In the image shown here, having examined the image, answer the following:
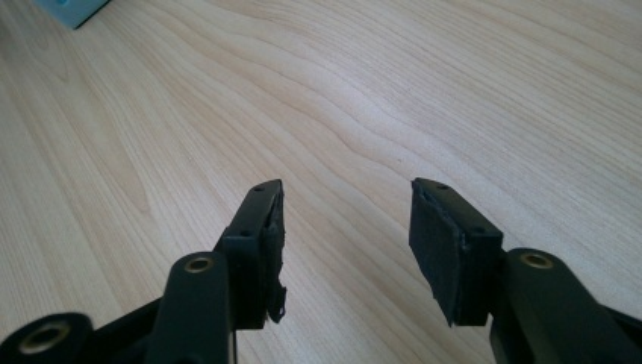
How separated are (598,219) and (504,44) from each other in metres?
0.098

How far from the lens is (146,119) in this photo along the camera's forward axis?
8.30 inches

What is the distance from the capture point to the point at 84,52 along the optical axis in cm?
24.8

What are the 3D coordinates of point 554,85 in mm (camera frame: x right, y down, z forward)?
(117, -48, 161)

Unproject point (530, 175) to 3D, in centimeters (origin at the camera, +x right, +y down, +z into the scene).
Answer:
(9.7, -0.4, 15.0)

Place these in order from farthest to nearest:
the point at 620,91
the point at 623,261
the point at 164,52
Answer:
the point at 164,52
the point at 620,91
the point at 623,261

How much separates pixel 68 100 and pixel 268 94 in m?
0.154

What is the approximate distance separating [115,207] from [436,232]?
0.186 metres

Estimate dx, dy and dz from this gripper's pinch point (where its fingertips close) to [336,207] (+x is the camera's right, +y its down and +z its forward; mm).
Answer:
(0, 4, 52)

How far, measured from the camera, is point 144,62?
230mm

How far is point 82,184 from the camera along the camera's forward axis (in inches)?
8.05

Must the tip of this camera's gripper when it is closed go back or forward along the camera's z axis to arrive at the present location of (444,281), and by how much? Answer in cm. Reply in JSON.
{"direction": "back", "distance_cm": 3.3}

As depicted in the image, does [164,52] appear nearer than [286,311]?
No

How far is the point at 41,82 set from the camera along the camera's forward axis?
0.247 meters

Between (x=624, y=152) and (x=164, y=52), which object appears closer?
(x=624, y=152)

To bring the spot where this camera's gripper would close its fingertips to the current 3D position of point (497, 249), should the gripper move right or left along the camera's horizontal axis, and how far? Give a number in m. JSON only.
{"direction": "right", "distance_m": 0.029}

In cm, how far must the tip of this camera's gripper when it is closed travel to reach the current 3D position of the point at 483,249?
5.0

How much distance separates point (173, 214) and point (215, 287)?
0.135 metres

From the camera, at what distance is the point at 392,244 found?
0.499ft

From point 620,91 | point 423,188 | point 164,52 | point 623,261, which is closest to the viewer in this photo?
point 423,188

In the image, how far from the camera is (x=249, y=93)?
0.656ft

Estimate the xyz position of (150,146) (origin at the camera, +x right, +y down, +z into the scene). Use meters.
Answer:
(-0.104, -0.023, 0.202)

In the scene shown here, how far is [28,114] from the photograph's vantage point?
238 mm

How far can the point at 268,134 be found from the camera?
187mm

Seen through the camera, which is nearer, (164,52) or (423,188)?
(423,188)

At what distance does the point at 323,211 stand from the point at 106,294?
0.410ft

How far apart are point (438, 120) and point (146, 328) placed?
15.4 cm
